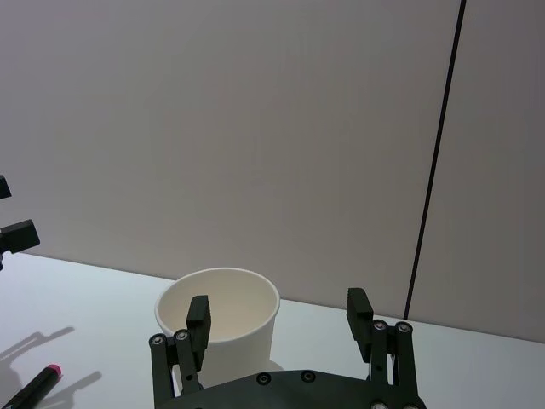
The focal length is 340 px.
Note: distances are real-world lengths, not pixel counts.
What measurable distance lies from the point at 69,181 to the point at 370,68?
425 mm

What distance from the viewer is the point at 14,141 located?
476 millimetres

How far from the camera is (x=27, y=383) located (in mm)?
306

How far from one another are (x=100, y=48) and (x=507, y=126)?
44.4cm

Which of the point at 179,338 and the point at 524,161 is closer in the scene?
the point at 179,338

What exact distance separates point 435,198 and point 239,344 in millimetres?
260

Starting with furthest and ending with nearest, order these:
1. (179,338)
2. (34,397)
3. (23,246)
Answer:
(34,397) > (23,246) > (179,338)

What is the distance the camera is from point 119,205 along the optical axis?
1.533 feet

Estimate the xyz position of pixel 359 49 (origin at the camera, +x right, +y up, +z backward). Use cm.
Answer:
(8.6, 15.0, -32.2)

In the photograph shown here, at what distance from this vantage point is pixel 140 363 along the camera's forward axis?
0.337 metres

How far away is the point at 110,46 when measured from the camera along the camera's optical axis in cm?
38.8

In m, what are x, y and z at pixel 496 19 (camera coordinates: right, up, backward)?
(0.194, 0.159, -0.285)

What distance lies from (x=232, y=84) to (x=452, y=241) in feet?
0.969

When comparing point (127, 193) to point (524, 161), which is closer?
point (524, 161)

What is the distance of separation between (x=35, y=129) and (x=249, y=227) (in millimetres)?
329

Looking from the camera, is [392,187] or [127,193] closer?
[392,187]

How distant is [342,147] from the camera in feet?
1.179

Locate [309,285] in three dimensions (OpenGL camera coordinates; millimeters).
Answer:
(50, -104, -432)

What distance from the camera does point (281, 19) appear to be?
0.330m

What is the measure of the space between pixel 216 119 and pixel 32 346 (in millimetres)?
312

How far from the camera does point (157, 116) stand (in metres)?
0.404

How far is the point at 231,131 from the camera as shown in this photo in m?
0.386

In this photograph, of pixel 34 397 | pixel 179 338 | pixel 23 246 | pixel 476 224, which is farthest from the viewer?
pixel 476 224
